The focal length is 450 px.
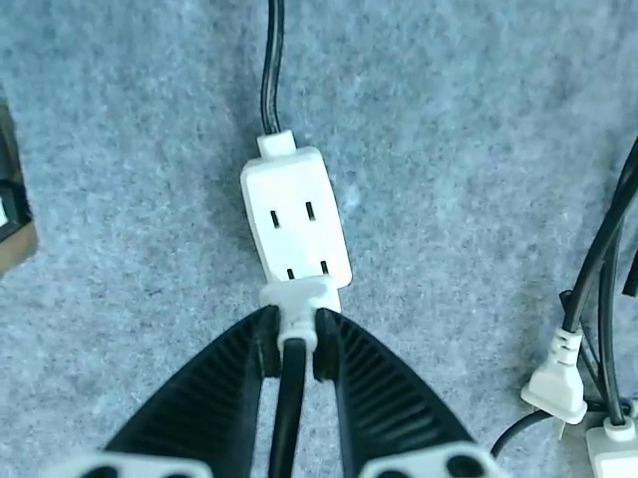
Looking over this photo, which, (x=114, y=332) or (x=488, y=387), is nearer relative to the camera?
(x=114, y=332)

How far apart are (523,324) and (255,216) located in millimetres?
122

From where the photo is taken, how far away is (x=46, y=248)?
16.0 centimetres

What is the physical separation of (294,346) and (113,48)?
0.361 ft

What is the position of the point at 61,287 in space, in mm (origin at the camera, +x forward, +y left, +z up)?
(166, 98, -18)

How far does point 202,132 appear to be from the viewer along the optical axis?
15.4cm

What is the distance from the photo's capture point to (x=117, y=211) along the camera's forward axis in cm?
15.9

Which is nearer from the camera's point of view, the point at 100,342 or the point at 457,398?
the point at 100,342

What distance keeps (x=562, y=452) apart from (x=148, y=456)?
0.209 m

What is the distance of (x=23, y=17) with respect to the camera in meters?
0.138

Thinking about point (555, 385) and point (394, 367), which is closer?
point (394, 367)

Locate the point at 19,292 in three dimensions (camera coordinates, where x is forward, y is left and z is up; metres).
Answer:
(0.165, 0.113, -0.019)

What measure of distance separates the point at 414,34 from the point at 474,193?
0.061 meters

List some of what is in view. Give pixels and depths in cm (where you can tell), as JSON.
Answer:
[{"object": "plug", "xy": [296, 297]}, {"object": "outlet", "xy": [296, 225], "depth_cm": 14.9}]

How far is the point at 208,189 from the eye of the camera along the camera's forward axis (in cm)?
16.0

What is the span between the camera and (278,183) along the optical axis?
14.4 cm

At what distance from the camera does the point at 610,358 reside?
19.0 centimetres

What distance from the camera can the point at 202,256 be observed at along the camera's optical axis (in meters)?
0.167
